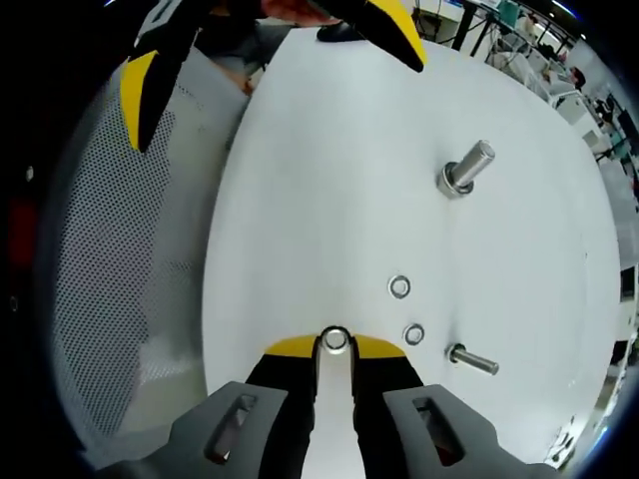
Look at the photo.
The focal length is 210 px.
> distance from camera to the point at (265, 189), in inches? Just the number.
7.2
> The small bolt seen at (471, 360) and the large bolt seen at (464, 170): which of them is farther from the lens?
large bolt
> From the camera, how far is the point at (263, 150), in inches? Just the number.
7.6
> How far is the table seen at (300, 199) from me, looking through this camera, in inches? Just the number.
7.1
> which is nearer, the point at (179, 132) or the point at (250, 90)
point at (179, 132)
